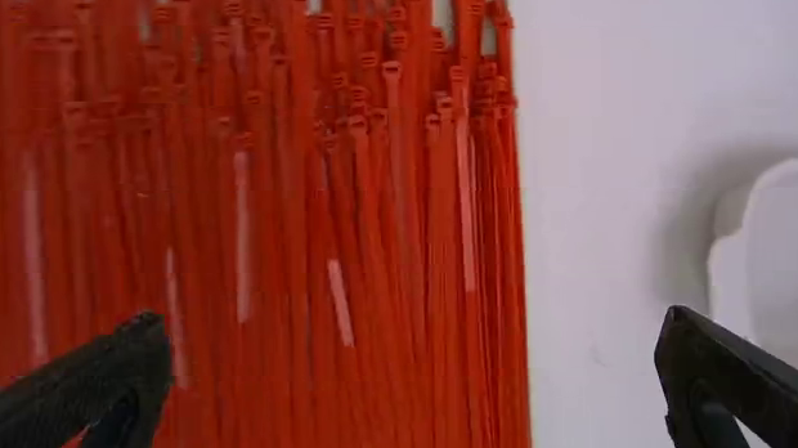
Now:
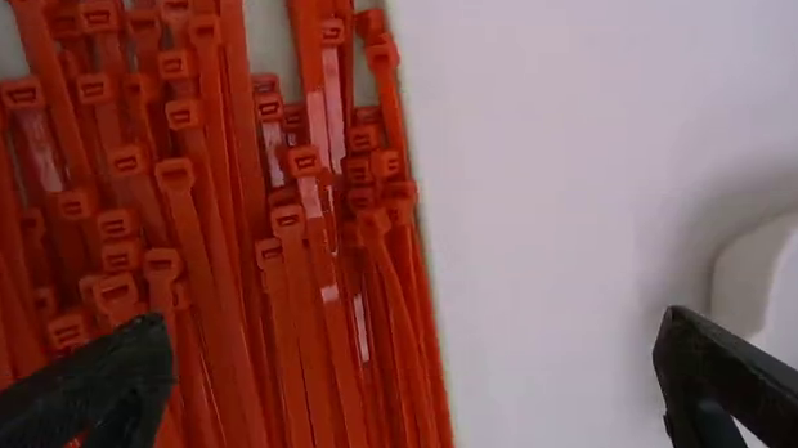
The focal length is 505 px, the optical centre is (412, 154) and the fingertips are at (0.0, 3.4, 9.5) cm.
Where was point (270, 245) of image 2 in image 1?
[434, 117]
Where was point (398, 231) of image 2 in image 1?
[505, 120]
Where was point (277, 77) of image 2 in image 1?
[443, 30]
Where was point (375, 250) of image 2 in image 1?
[491, 131]
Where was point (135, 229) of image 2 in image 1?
[368, 96]
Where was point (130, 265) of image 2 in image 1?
[364, 114]
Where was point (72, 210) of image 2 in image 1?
[338, 82]
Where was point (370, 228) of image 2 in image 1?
[489, 117]
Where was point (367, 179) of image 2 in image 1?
[489, 92]
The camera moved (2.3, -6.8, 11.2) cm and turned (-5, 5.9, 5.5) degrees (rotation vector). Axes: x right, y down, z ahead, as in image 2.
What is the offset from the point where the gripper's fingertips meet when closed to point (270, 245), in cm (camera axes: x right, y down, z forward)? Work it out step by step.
In image 1: (434, 117)
Lens distortion: small
Corrected for the turn = (434, 117) rotated by (5, -5.9, -5.5) degrees = (376, 73)
Shift in y = 73 - 245 = -172 px
Pixels from centre = 73 - 154 = -81 px
Depth = (focal length × move down - pixels from centre × move ahead) / shift = (505 × (-6.8) - (-81) × 11.2) / (-172) = (-3434 - (-907.2)) / (-172) = -2526.8 / (-172) = 14.7 cm
Right of the camera = (x - centre x) × depth / focal length = (270 - 412) × 14.7 / 505 = -4.1 cm
Down from the camera = (y - centre y) × depth / focal length = (245 - 154) × 14.7 / 505 = 2.6 cm
Offset = (right, down, depth) - fingertips = (-4.1, 2.6, 14.7) - (0.0, 3.4, 9.5) = (-4.1, -0.8, 5.2) cm
Between the fingers? no
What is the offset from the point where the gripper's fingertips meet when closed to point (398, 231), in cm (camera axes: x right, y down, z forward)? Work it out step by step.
In image 1: (505, 120)
Lens distortion: small
Corrected for the turn = (505, 120) rotated by (5, -5.9, -5.5) degrees = (447, 70)
Shift in y = 70 - 231 = -161 px
Pixels from centre = 70 - 154 = -84 px
Depth = (focal length × move down - pixels from centre × move ahead) / shift = (505 × (-6.8) - (-84) × 11.2) / (-161) = (-3434 - (-940.8)) / (-161) = -2493.2 / (-161) = 15.5 cm
Right of the camera = (x - centre x) × depth / focal length = (398 - 412) × 15.5 / 505 = -0.4 cm
Down from the camera = (y - centre y) × depth / focal length = (231 - 154) × 15.5 / 505 = 2.4 cm
Offset = (right, down, depth) - fingertips = (-0.4, 2.4, 15.5) - (0.0, 3.4, 9.5) = (-0.4, -1.0, 6.0) cm
Between the fingers? no
